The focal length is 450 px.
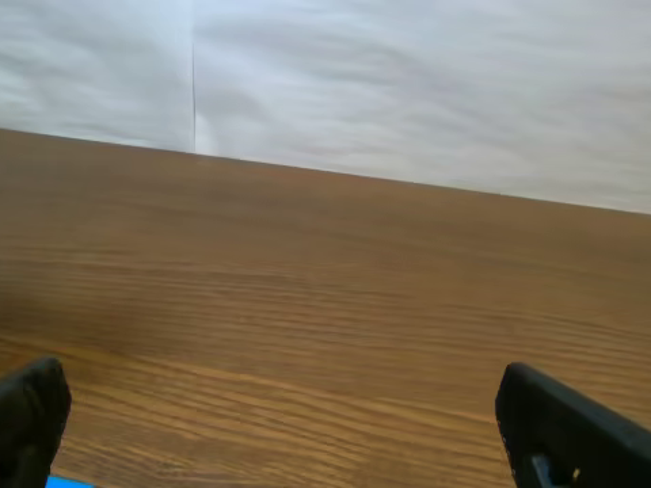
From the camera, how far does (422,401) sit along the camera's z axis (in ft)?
1.035

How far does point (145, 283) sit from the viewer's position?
1.248 feet

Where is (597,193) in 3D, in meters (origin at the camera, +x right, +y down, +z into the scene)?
(0.360, -0.068, 0.629)

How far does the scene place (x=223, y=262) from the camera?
42.3 centimetres

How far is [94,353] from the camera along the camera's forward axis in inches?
12.06

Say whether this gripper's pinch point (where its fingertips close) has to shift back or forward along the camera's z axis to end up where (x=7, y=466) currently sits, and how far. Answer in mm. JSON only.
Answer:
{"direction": "back", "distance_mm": 22}

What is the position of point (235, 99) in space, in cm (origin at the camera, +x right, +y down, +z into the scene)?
(-12.3, -19.6, 59.5)

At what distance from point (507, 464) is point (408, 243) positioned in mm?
254

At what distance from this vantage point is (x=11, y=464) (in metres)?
0.078

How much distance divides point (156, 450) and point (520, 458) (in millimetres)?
226

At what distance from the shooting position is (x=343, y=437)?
0.926ft

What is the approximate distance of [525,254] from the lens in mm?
509

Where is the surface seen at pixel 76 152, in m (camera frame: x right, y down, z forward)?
(-0.351, -0.129, 0.594)

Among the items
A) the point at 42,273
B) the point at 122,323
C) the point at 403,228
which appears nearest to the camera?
the point at 122,323

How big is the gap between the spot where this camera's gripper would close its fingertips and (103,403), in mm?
231

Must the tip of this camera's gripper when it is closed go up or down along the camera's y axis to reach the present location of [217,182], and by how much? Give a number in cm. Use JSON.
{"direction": "up", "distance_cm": 11.2}

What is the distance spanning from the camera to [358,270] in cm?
44.2

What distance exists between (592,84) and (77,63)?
2.165 feet

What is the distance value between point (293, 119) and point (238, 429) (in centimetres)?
43.7

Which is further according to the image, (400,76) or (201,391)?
(400,76)

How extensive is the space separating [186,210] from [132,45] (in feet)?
0.839

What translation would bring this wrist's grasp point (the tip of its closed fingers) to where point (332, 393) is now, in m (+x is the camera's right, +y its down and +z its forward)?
(0.014, 0.073, 0.211)

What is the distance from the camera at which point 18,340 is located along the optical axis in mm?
305

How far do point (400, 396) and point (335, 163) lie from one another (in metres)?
0.388

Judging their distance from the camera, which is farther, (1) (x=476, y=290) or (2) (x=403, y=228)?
(2) (x=403, y=228)

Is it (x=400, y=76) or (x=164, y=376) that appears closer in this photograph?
(x=164, y=376)

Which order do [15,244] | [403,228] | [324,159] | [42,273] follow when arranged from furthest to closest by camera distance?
1. [324,159]
2. [403,228]
3. [15,244]
4. [42,273]
